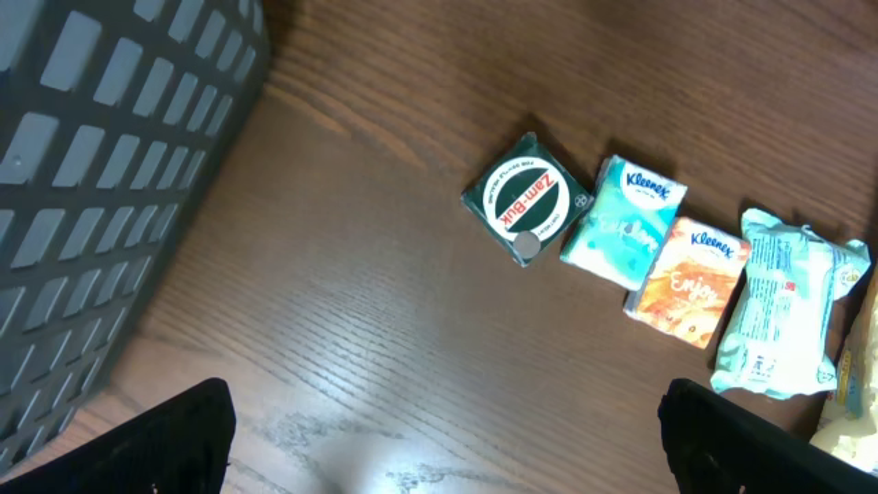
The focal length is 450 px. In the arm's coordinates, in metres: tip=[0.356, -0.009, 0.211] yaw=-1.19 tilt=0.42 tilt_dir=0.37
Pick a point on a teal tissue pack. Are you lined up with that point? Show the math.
Teal tissue pack: at (618, 240)
Spot straight below the gripper: (437, 285)
Error right in the image ≈ 0.113 m
Error up in the image ≈ 0.034 m
Image right, in the arm's axes = (cos(yaw), sin(yaw)) = (cos(-1.19), sin(-1.19)) = (0.372, -0.928)
Image up, in the arm's axes = (-sin(yaw), cos(yaw)) = (0.928, 0.372)
Move = error right × image right + error up × image up = 0.113 × (0.372, -0.928) + 0.034 × (0.928, 0.372) = (0.074, -0.092) m
Goal = tip + move = (0.356, -0.009) + (0.074, -0.092) = (0.430, -0.101) m
Length of the move = √(0.074² + (-0.092)²) = 0.118 m
Lined up (within 0.02 m)? 0.118 ≥ 0.02, so no
